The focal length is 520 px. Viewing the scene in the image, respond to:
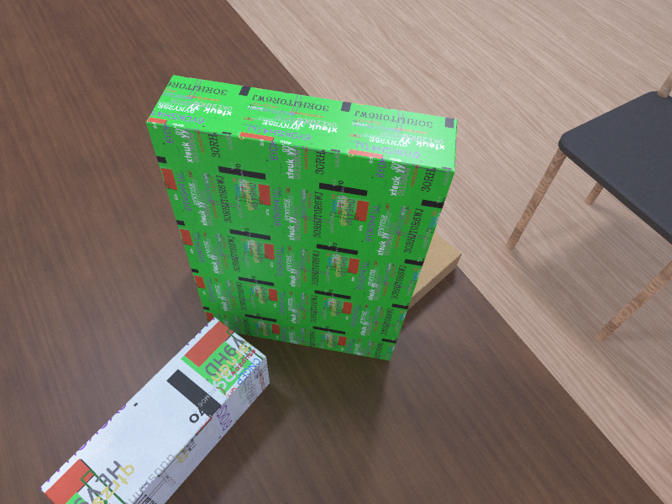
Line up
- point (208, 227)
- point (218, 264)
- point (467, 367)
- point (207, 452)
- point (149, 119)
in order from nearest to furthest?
point (149, 119) → point (208, 227) → point (218, 264) → point (207, 452) → point (467, 367)

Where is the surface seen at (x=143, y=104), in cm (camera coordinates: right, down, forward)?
(-29.2, -22.4, 79.5)

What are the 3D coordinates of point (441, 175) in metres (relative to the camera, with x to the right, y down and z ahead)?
(0.068, -0.049, 0.339)

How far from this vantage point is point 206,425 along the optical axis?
0.463 m

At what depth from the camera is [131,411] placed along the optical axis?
1.510 feet

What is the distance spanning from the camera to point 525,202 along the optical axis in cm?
182.1

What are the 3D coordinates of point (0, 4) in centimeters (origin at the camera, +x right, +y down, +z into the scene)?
(-59.2, -43.6, 92.4)

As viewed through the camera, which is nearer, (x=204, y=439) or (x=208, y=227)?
(x=208, y=227)

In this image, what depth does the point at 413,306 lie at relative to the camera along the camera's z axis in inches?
24.36

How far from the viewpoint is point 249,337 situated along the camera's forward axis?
584 millimetres

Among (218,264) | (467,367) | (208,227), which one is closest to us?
(208,227)

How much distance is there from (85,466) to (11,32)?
783mm

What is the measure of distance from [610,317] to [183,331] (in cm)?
140.3

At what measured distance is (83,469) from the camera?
16.97 inches

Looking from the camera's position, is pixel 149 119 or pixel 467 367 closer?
pixel 149 119

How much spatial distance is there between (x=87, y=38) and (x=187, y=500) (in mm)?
764

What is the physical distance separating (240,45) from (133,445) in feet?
2.247

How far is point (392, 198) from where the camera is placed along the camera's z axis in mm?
364

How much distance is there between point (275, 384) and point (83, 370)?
203mm

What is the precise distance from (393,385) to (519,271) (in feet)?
3.962

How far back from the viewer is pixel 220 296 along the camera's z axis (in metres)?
0.522

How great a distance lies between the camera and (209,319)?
56.9 cm
